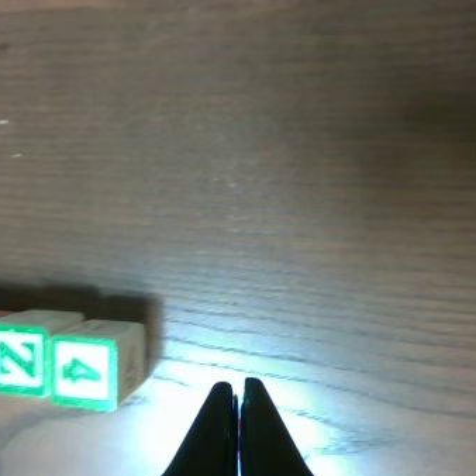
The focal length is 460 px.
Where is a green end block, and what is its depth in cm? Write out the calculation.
Location: (82, 361)
Opposite edges: (82, 337), (82, 407)
Span in the image = 407 - 337 = 70 px
Real span ≈ 2.9 cm
Distance = focal length * real span / span in the image = 460 * 2.9 / 70 = 19.1 cm
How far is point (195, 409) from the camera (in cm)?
20.6
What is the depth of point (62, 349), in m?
0.18
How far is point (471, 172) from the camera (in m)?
0.18
